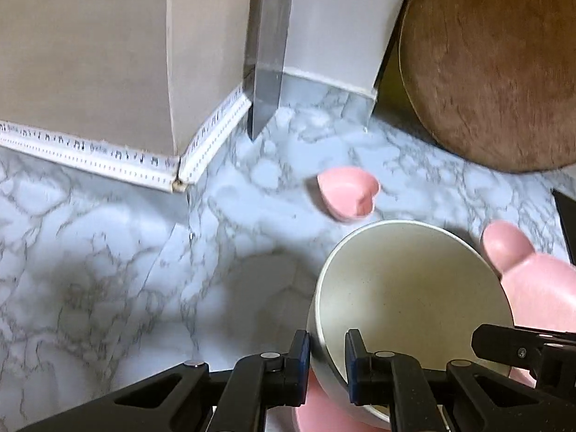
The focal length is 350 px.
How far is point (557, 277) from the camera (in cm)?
33.7
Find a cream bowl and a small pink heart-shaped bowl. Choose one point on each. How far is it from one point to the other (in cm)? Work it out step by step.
Cream bowl: pixel (406, 298), depth ≈ 20.3 cm
Small pink heart-shaped bowl: pixel (347, 193), depth ≈ 39.0 cm
Offset in the image plane ≈ 9.8 cm
Depth offset = 39.0 - 20.3 = 18.7 cm
Straight-line distance = √(offset in the image plane² + depth offset²) = √(9.8² + 18.7²) = 21.1 cm
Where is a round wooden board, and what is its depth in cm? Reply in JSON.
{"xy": [524, 57], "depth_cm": 33.3}
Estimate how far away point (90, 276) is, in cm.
26.9
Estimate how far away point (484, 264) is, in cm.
18.1
